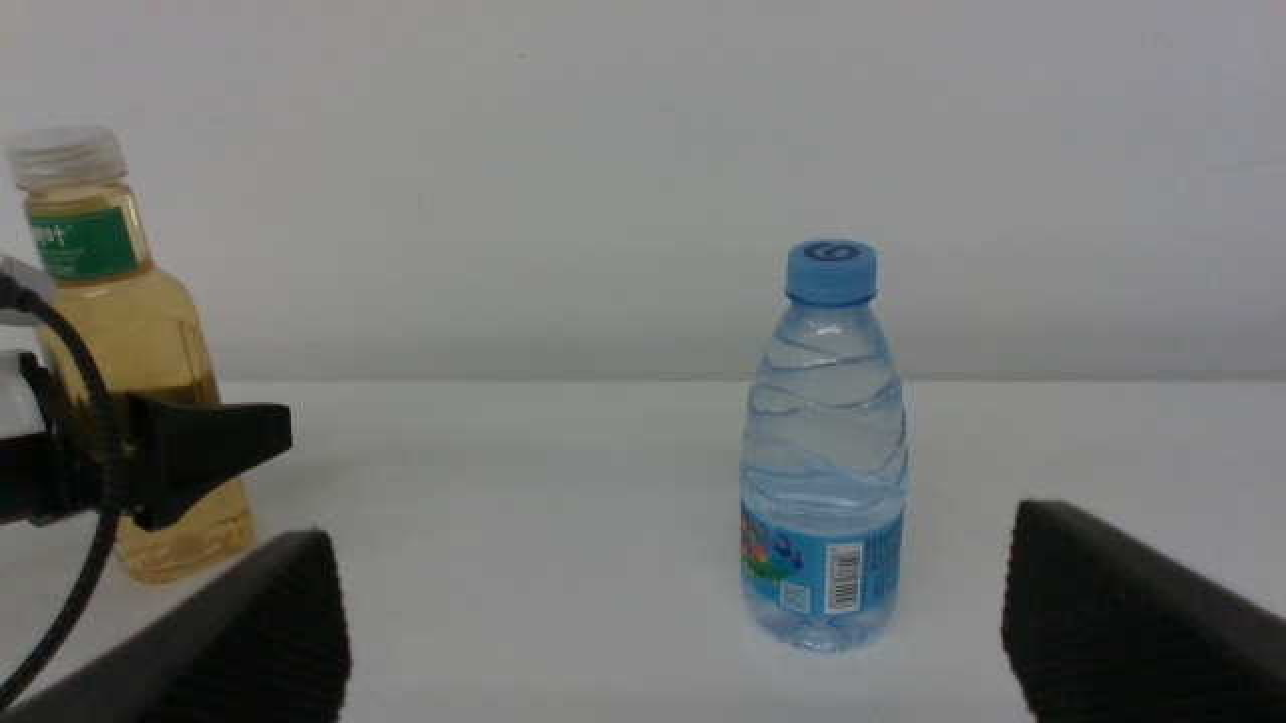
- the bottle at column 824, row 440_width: 6.0 cm.
